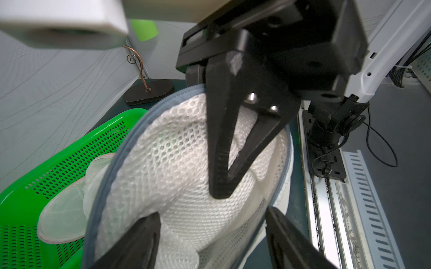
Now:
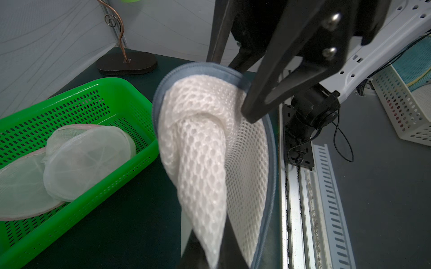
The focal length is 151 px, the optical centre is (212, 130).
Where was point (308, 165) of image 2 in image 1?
[339, 176]
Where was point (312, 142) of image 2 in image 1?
[341, 149]
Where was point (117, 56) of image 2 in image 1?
[139, 87]
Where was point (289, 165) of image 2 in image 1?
[315, 177]
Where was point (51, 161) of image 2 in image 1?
[88, 189]
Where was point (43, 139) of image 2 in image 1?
[83, 169]
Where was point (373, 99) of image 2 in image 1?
[417, 89]
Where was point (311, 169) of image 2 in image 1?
[343, 180]
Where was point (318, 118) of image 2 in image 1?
[342, 125]
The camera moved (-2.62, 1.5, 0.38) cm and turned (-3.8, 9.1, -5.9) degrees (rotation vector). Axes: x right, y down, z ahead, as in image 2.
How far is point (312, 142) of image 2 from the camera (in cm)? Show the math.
Match in image 1: (341, 149)
Lens distortion: small
Corrected for the turn = (341, 149) rotated by (3.8, -9.1, 5.9) degrees = (302, 148)
Parallax in x = 302 - 312 = -10 px
Pixels from centre = 302 - 212 = 90 px
Depth = (focal length * move right - pixels from centre * move ahead) / parallax = (151 * (-2.62) - 90 * 0.38) / (-10) = (-395.62 - 34.2) / (-10) = -429.82 / (-10) = 43.0 cm
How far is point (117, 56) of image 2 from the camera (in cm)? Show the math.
Match in image 1: (139, 87)
Lens distortion: small, but non-square pixels can throw off triangulation
Depth: about 60.2 cm
